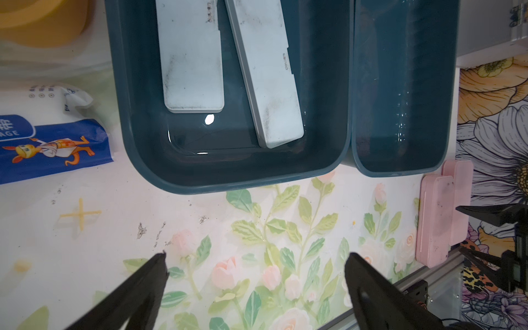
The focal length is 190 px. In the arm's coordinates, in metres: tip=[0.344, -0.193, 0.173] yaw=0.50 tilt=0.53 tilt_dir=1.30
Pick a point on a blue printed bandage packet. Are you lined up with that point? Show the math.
Blue printed bandage packet: pixel (52, 141)
Going straight down, the gripper lands at: (211, 189)
Gap right in the picture: about -0.140 m
Gap up in the picture: about 0.059 m
Picture right, in the arm's axes = (cos(yaw), sin(yaw)) = (cos(0.50), sin(0.50)) = (0.878, 0.479)
Picture up, in the arm's axes = (-sin(yaw), cos(yaw)) = (-0.479, 0.878)
Move = gap right * picture right + gap up * picture up = -0.140 * (0.878, 0.479) + 0.059 * (-0.479, 0.878) = (-0.151, -0.015) m
New position = tip + move = (0.344, -0.193) + (-0.151, -0.015) = (0.193, -0.208) m
Length of the move = sqrt((-0.151)^2 + (-0.015)^2) = 0.152 m
Lined up (within 0.02 m)? 0.152 >= 0.02, so no
